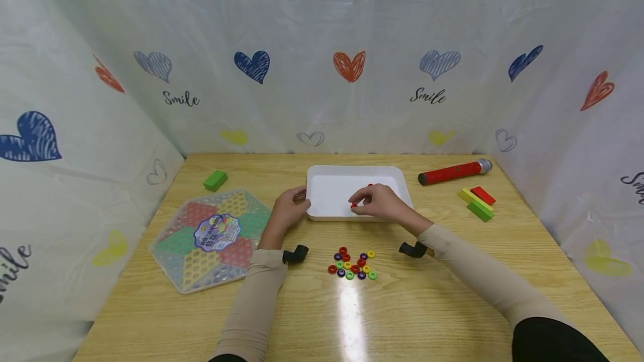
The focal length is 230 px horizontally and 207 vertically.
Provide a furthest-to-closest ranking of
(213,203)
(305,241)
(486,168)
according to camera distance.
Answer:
(486,168) → (213,203) → (305,241)

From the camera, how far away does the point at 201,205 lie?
0.60 meters

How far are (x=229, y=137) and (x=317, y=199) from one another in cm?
33.8

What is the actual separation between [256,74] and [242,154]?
1.012 feet

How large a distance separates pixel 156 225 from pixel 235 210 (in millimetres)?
188

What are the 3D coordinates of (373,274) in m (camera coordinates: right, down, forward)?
(0.106, 0.222, 0.501)

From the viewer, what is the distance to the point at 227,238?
0.53 metres

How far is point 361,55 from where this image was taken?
49.1 cm

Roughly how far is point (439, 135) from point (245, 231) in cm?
63.3

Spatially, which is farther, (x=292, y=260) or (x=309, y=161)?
(x=309, y=161)

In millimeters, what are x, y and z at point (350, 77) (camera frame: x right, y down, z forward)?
(60, -265, 536)

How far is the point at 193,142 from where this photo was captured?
27.50 inches

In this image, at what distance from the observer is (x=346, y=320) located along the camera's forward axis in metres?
0.45

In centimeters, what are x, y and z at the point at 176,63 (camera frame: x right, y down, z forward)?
(-31.4, -27.8, 49.7)

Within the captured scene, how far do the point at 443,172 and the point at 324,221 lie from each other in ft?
1.28

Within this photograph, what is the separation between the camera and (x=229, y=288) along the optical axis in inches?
18.85

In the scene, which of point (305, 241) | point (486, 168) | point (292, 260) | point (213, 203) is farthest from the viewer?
point (486, 168)

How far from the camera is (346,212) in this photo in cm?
59.6

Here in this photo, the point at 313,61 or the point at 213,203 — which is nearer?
the point at 313,61

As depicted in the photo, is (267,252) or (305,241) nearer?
(267,252)

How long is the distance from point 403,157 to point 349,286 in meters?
0.48

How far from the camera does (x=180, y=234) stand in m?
0.55

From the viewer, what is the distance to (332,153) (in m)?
0.77
